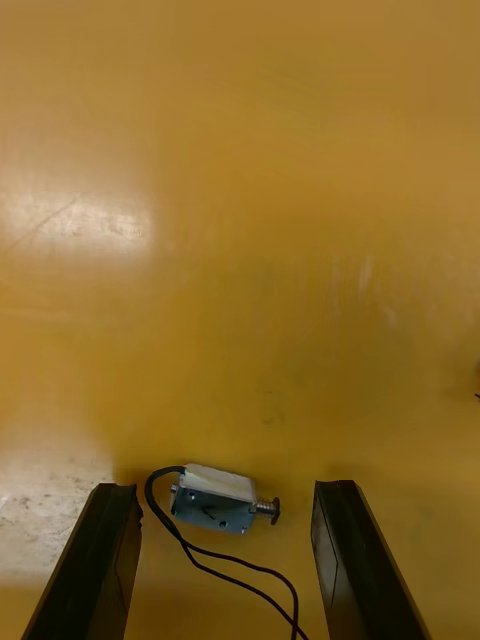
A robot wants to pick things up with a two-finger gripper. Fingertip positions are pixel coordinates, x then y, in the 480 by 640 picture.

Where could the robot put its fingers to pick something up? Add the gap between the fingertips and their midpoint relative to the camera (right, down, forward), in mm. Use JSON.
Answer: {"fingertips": [[213, 547], [239, 437]], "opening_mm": 34, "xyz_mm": [-1, 50, 106]}

